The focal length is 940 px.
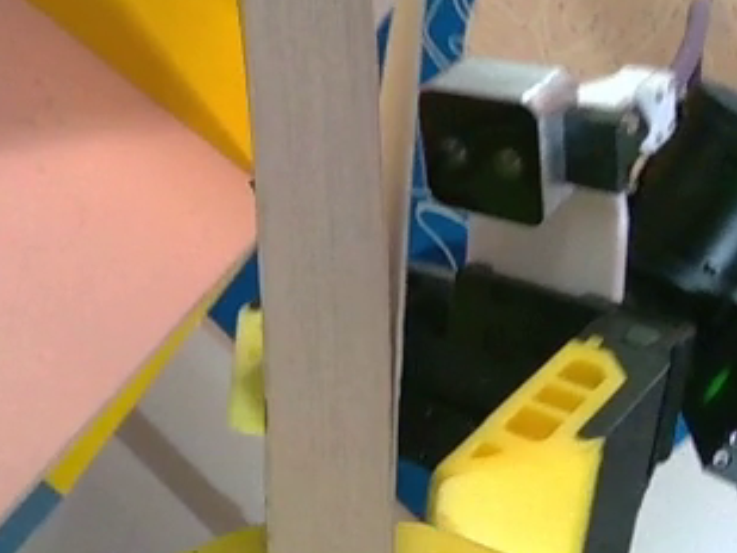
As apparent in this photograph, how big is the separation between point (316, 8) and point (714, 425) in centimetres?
31.9

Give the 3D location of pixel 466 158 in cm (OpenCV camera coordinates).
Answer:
(2.8, -3.4, 26.9)

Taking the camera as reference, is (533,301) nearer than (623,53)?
Yes

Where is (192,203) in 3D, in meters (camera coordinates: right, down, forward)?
(-0.084, -0.035, 0.442)

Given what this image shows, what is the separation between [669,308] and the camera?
1.098 feet

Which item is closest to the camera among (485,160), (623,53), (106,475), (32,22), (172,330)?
(485,160)

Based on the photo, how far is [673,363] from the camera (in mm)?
246

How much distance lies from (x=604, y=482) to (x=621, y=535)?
0.025 meters

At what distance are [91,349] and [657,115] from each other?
0.645ft

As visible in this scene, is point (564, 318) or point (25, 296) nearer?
point (564, 318)

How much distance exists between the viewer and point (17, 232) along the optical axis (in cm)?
33.9

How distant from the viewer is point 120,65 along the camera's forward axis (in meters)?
0.500

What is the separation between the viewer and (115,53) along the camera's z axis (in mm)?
497

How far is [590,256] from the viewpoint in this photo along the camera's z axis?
0.906 feet

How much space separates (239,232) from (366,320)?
15.46 inches

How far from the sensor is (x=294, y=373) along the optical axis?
2.56 inches

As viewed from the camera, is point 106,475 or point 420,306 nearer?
point 420,306

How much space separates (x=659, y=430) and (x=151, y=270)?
0.212 meters

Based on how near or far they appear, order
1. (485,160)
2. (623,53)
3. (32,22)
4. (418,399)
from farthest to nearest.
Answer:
(623,53)
(32,22)
(418,399)
(485,160)

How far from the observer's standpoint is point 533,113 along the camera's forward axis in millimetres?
249

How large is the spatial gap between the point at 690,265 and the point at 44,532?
24.06 inches

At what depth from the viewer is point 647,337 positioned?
0.808 ft

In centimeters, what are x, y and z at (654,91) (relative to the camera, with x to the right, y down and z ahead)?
(8.2, -5.3, 27.1)
